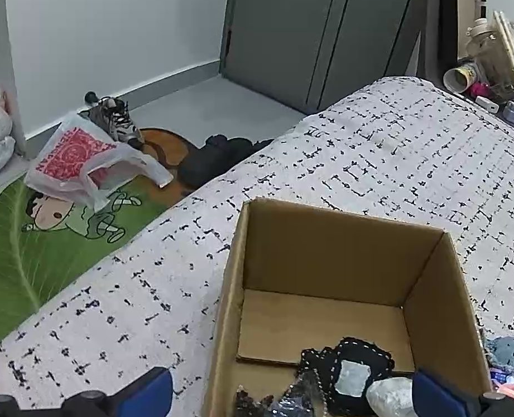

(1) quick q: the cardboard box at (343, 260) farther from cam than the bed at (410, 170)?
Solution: No.
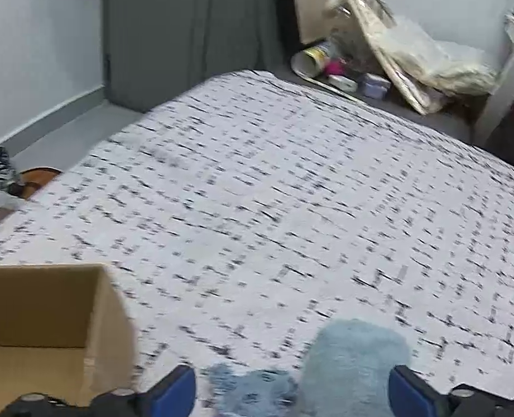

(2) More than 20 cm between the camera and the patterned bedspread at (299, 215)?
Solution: Yes.
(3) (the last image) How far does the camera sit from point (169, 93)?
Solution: About 154.5 cm.
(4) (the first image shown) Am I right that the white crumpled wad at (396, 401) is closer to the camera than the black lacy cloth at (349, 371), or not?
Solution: Yes.
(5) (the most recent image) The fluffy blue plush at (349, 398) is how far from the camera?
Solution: About 21.4 cm.
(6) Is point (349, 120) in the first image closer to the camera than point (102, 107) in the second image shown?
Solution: Yes.
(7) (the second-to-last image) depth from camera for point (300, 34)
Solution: About 146.0 cm.
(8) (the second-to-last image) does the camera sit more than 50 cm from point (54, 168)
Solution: Yes.
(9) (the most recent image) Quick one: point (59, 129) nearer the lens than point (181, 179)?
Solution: No.
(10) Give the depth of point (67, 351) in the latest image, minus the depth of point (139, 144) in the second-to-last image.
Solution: -92.6 cm.
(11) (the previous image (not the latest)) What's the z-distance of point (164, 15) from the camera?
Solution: About 135.7 cm.
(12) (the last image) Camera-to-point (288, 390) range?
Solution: About 27.1 cm.
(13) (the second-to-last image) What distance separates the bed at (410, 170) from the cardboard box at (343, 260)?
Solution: About 25.6 cm.
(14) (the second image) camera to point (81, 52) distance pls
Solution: About 147.3 cm.
